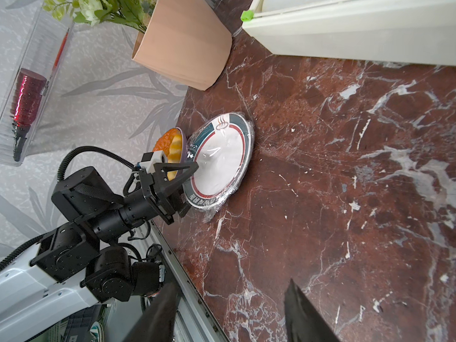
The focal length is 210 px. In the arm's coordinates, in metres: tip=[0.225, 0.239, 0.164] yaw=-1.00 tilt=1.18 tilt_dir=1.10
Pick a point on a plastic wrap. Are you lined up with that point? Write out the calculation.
Plastic wrap: pixel (221, 143)
Where the gripper would land, going straight down: (369, 289)
Gap right in the picture: about -0.205 m
Gap up in the picture: about 0.242 m
Picture right, in the arm's axes = (cos(yaw), sin(yaw)) = (cos(-1.00), sin(-1.00)) = (0.540, -0.841)
Picture up, in the arm's axes = (-sin(yaw), cos(yaw)) = (0.841, 0.540)
Move = gap right * picture right + gap up * picture up = -0.205 * (0.540, -0.841) + 0.242 * (0.841, 0.540) = (0.093, 0.303) m
Target = tip + move = (0.225, 0.239) + (0.093, 0.303) = (0.318, 0.542) m
Length of the move = sqrt(0.093^2 + 0.303^2) = 0.317 m
Lined up (within 0.02 m)? 0.317 >= 0.02, so no
